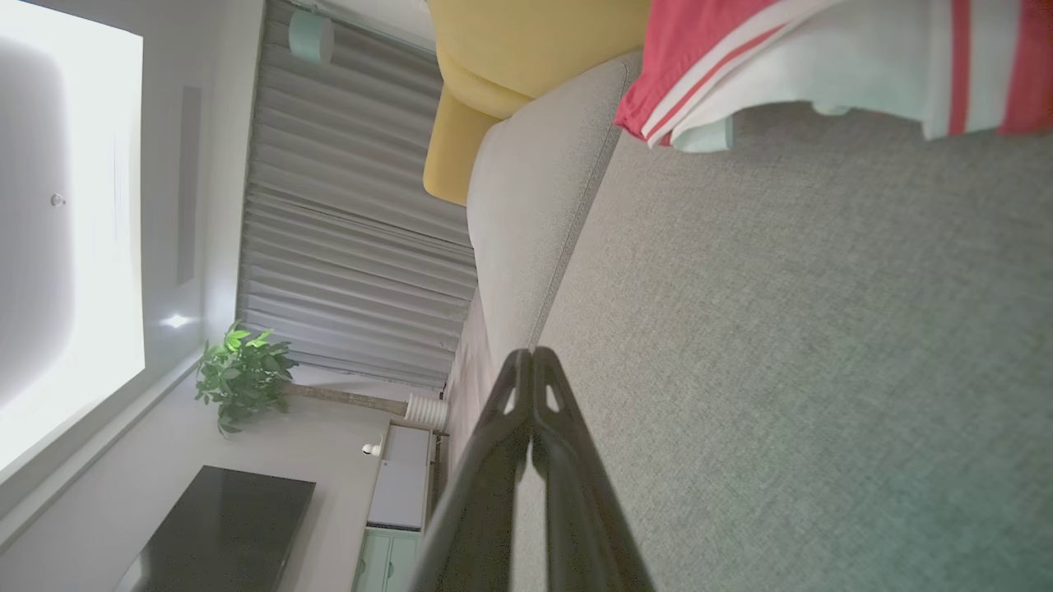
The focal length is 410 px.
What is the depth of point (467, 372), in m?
3.141
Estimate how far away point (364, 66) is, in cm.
305.4
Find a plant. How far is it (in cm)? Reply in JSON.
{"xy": [243, 367], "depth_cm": 302.8}
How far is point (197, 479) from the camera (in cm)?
246.6
